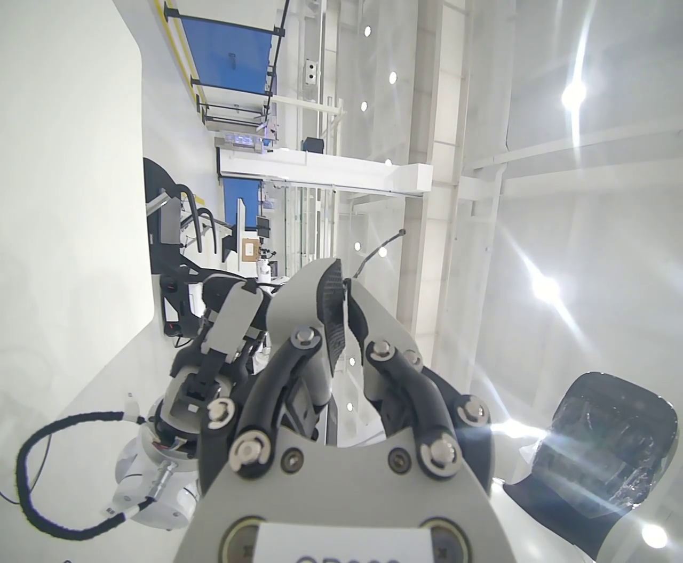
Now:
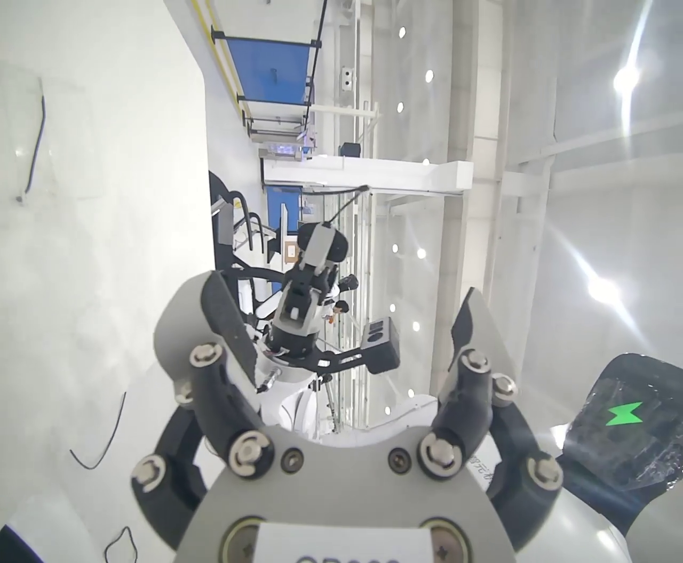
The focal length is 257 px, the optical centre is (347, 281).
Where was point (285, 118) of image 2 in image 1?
[244, 106]
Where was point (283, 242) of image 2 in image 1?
[240, 240]
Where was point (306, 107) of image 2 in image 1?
[267, 98]
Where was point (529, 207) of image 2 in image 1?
[482, 211]
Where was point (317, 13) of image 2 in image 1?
[281, 1]
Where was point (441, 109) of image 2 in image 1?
[403, 111]
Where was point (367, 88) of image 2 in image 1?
[332, 84]
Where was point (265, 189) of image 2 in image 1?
[221, 181]
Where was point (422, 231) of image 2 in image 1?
[383, 230]
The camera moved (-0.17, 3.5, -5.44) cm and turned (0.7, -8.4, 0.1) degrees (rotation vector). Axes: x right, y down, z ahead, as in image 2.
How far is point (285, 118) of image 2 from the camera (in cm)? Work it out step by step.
In image 1: (244, 106)
Lens distortion: small
Corrected for the turn = (244, 106) rotated by (-0.7, 8.4, -0.1) degrees = (286, 118)
Disparity in x = 286 - 285 = 1 px, too small to triangulate
Estimated depth ≈ 400.5 cm
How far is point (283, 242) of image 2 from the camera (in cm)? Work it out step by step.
In image 1: (240, 240)
Lens distortion: small
Corrected for the turn = (240, 240) rotated by (-0.7, 8.4, -0.1) degrees = (282, 245)
Disparity in y = 245 - 242 = 3 px, too small to triangulate
Estimated depth ≈ 240.4 cm
